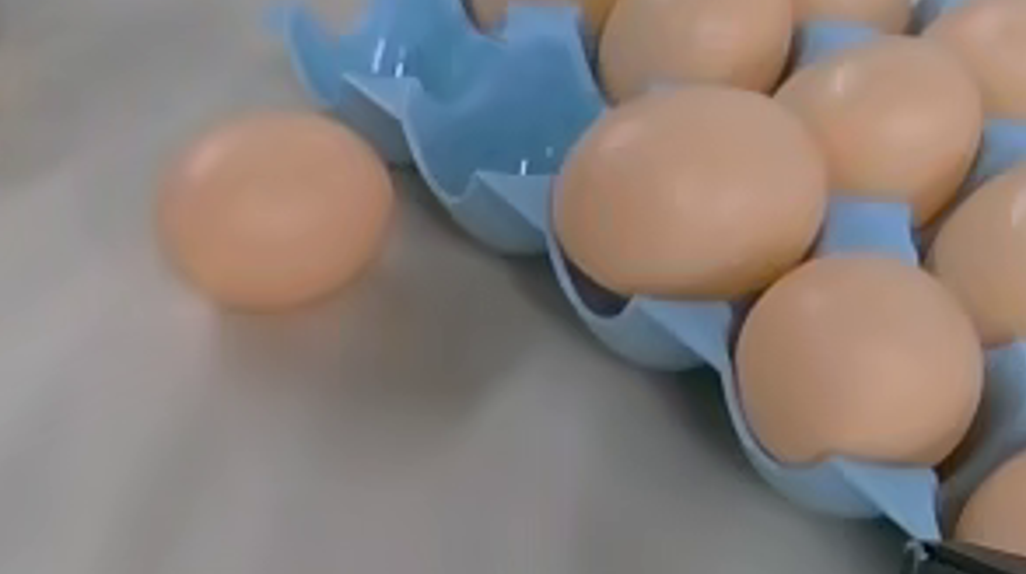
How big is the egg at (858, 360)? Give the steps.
Physical size ≈ 4.2 cm
Opposite edges: (733, 360), (982, 360)
Size in pixels = 982 − 733 = 249 px
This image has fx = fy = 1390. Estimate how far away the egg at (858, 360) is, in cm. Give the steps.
Distance from the camera = focal length × physical size / size in pixels = 1390 × 4.2 / 249 = 23.4 cm
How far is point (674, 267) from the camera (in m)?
0.257
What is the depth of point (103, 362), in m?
0.290
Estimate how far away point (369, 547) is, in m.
0.255
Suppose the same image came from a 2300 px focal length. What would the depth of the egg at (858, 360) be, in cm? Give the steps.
Distance from the camera = focal length × physical size / size in pixels = 2300 × 4.2 / 249 = 38.8 cm
